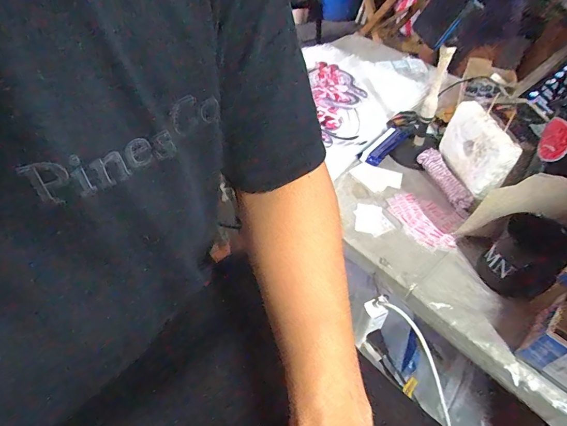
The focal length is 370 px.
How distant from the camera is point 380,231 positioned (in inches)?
23.77

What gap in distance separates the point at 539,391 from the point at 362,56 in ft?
2.783

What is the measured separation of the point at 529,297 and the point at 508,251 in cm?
6.7

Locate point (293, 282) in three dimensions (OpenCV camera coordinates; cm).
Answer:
(0.7, 5.2, 27.7)

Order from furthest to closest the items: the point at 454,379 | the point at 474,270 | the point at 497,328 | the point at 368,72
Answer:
the point at 368,72 → the point at 454,379 → the point at 474,270 → the point at 497,328

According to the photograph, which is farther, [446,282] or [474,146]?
[474,146]

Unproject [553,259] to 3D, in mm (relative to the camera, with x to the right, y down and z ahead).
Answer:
(334, 58, 454)

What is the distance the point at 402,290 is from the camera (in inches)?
21.66

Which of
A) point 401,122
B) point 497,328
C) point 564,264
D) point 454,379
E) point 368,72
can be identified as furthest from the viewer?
point 368,72

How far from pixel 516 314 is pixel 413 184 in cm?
27.8

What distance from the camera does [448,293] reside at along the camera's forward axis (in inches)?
21.01

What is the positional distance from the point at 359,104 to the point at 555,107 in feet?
1.254

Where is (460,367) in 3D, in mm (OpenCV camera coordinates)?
(299, 261, 623)

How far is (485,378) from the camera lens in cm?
59.4

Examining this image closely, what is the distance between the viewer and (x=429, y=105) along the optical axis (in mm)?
683

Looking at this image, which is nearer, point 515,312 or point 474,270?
point 515,312

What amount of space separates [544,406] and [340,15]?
208.1 centimetres

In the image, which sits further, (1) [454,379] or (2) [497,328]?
(1) [454,379]

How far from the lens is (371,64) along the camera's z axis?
38.01 inches

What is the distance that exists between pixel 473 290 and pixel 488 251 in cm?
6.1

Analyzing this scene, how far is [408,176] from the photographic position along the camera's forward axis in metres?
0.705

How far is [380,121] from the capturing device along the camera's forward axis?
819 millimetres

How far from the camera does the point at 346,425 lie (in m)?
0.241
